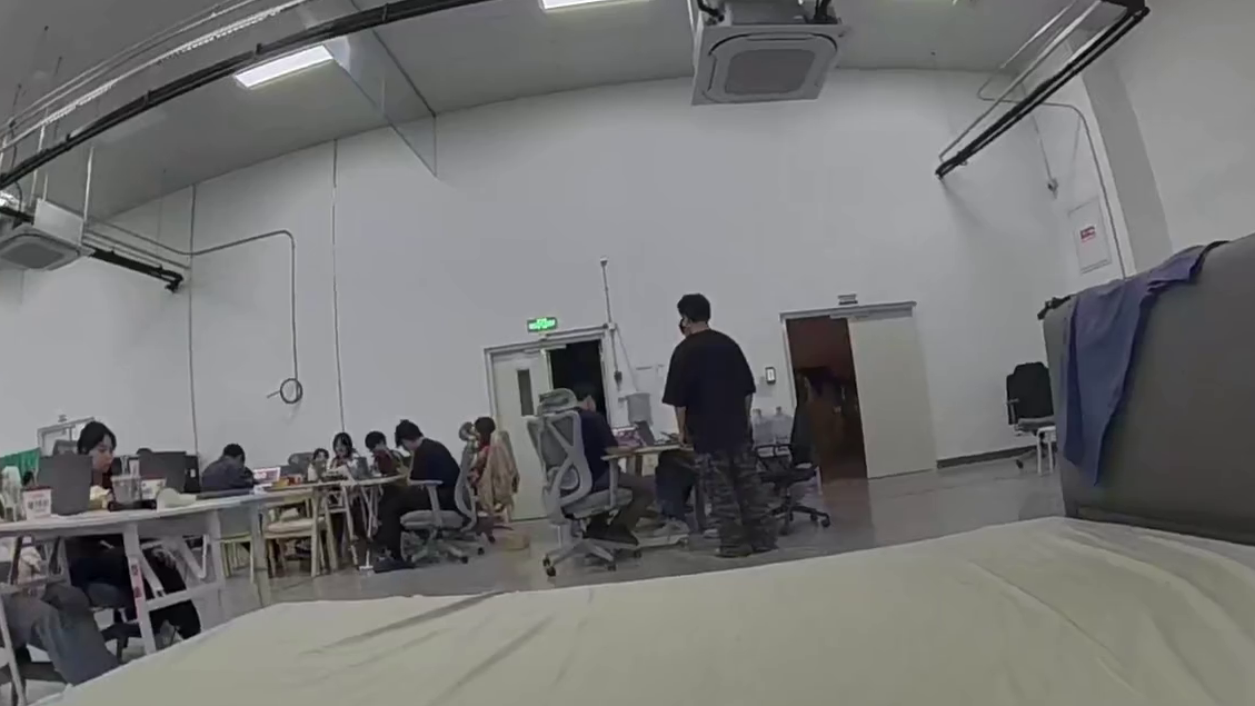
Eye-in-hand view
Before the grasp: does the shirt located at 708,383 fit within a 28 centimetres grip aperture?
No.
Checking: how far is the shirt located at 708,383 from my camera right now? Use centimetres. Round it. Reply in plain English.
From where the picture was taken, the shirt located at 708,383 is about 384 centimetres away.
